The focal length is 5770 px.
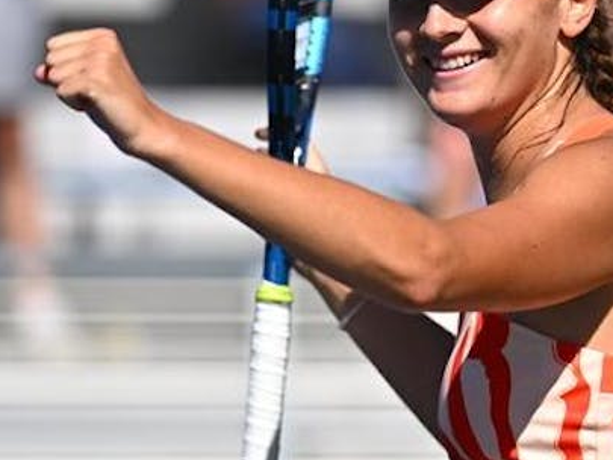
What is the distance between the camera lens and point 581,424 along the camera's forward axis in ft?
24.8

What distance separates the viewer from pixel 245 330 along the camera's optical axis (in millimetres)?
16420

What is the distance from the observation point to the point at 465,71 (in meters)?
7.52

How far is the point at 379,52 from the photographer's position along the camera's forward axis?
19.7 metres

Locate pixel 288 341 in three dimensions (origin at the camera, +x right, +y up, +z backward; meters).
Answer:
(-0.02, -0.15, -7.61)

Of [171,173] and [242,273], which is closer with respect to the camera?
[171,173]

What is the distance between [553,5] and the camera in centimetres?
759

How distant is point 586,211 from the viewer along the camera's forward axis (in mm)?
7202

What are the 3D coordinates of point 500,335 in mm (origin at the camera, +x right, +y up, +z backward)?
(258, -140, -7695)

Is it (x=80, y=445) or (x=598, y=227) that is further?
(x=80, y=445)

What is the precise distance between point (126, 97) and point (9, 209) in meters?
11.8

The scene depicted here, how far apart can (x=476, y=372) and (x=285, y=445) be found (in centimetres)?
823

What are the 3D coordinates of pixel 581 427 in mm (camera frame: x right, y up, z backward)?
(360, -258, -7550)

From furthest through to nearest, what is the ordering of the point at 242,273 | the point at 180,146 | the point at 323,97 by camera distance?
the point at 323,97 → the point at 242,273 → the point at 180,146

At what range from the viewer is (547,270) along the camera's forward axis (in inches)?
279

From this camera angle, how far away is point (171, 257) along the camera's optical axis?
16045 millimetres

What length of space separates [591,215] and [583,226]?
0.09ft

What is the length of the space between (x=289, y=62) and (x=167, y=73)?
1241 cm

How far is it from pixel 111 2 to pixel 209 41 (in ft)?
2.10

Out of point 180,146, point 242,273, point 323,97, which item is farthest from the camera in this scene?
point 323,97

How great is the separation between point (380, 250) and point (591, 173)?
25.8 inches

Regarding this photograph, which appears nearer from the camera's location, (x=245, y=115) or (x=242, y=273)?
(x=242, y=273)

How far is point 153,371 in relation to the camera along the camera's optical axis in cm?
1660
